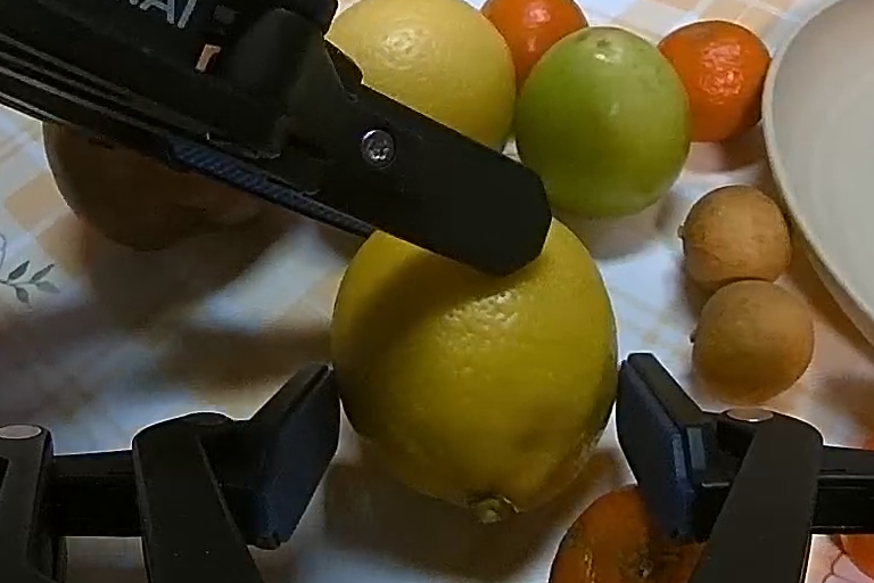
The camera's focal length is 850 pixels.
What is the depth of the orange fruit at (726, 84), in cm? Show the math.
True size ≈ 3.3 cm
Opposite edges: (703, 22), (743, 130)
Size in the image = √((743 - 703)² + (130 - 22)²) = 115 px
Distance = focal length · true size / size in the image = 850 · 3.3 / 115 = 24.4 cm
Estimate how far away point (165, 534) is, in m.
0.071
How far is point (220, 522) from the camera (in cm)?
7.4
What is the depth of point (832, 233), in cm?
20.9
